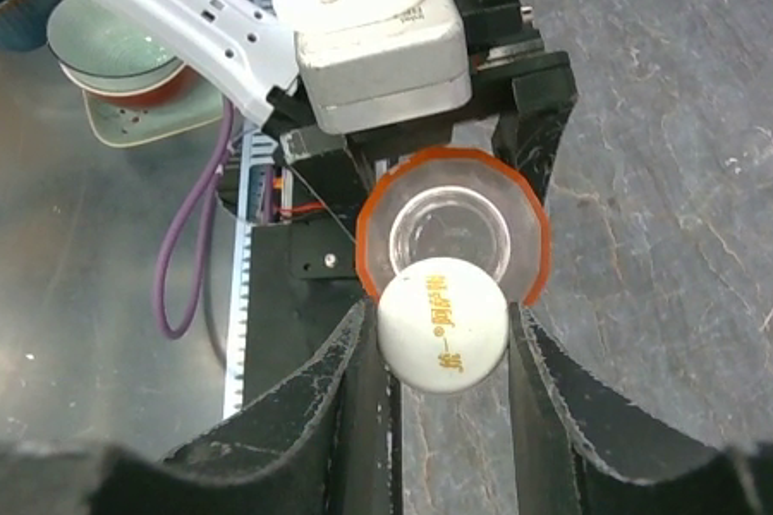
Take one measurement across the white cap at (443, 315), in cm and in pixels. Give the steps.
Physical span ≈ 2.9 cm
Opposite edges: (443, 258), (443, 392)
Span in pixels = 392 - 258 = 134 px
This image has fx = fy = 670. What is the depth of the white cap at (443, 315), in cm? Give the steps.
Depth = focal length * physical span / span in pixels = 670 * 2.9 / 134 = 14.5 cm
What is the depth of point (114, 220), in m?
0.570
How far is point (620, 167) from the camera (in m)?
0.595
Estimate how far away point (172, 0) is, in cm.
41.8
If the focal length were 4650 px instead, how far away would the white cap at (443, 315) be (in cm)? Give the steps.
Depth = focal length * physical span / span in pixels = 4650 * 2.9 / 134 = 100.6 cm
